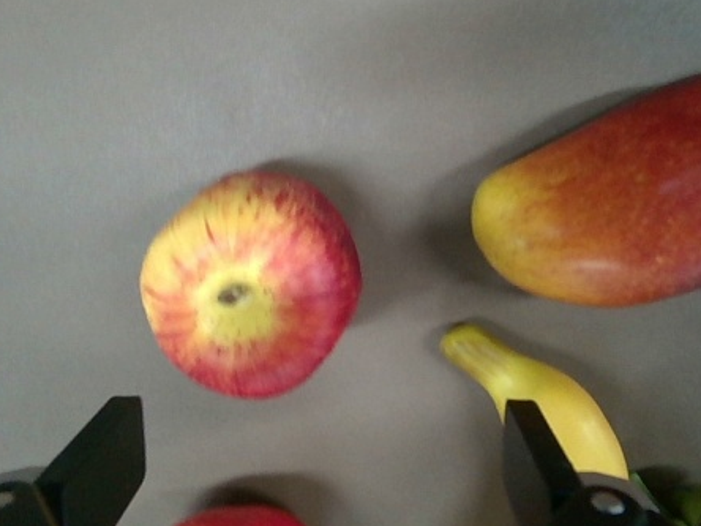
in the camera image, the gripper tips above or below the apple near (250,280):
below
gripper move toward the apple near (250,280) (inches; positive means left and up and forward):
(+0.9, +1.4, +1.1)
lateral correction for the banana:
right
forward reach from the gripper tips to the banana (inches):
2.6
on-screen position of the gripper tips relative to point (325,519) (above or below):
above
